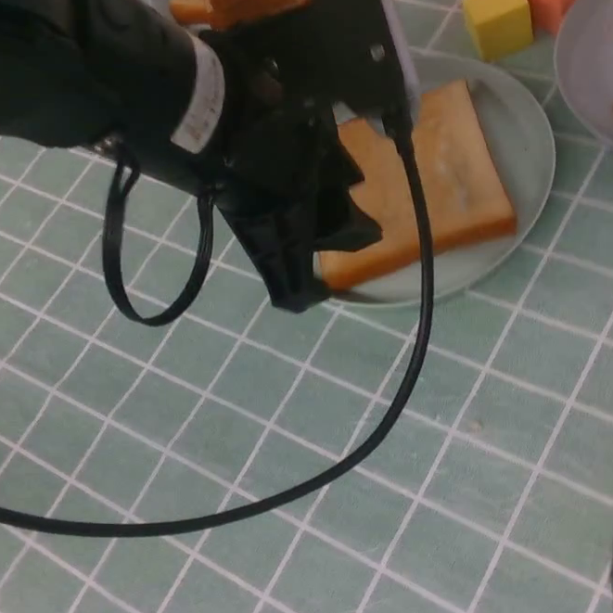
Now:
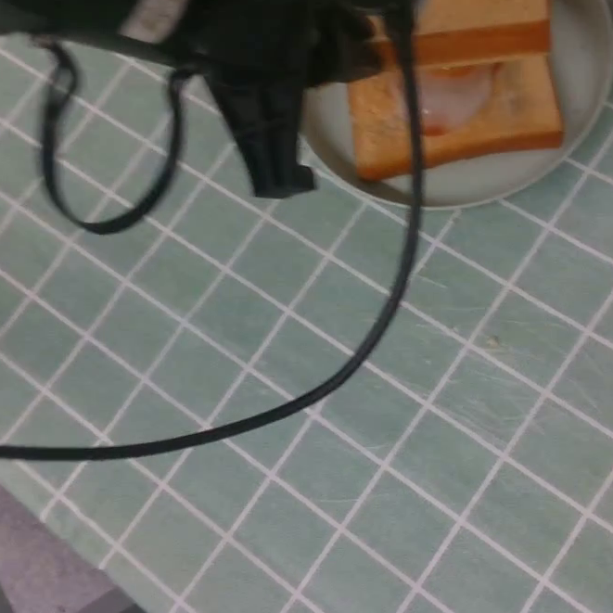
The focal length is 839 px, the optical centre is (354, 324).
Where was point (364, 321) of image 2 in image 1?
[347, 424]
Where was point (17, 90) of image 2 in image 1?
[4, 259]
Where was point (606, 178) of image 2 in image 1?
[566, 257]
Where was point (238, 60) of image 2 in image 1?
moved
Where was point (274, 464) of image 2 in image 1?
[267, 584]
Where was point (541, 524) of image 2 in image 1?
[552, 608]
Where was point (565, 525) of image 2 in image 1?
[578, 605]
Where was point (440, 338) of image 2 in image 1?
[423, 430]
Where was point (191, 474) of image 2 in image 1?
[181, 608]
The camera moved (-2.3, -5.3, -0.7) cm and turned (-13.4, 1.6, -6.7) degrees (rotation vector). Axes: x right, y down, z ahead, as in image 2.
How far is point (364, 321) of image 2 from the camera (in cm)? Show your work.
Same point in image 1: (347, 424)
Lens distortion: small
Corrected for the turn = (347, 424) rotated by (13.4, -1.6, 6.7) degrees = (323, 224)
Parallax in y = 224 − 321 = -97 px
Pixels from centre = 224 − 324 = -100 px
Depth = (focal length × move down − pixels from centre × move ahead) / parallax = (839 × (-5.3) − (-100) × (-0.7)) / (-97) = (-4446.7 − 70) / (-97) = -4516.7 / (-97) = 46.6 cm
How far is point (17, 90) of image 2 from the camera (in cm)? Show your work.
Same point in image 1: (4, 259)
Lens distortion: small
Corrected for the turn = (4, 259) rotated by (13.4, -1.6, 6.7) degrees = (-21, 7)
Parallax in y = 7 − 90 = -83 px
Pixels from centre = 7 − 324 = -317 px
Depth = (focal length × move down − pixels from centre × move ahead) / parallax = (839 × (-5.3) − (-317) × (-0.7)) / (-83) = (-4446.7 − 221.9) / (-83) = -4668.6 / (-83) = 56.2 cm
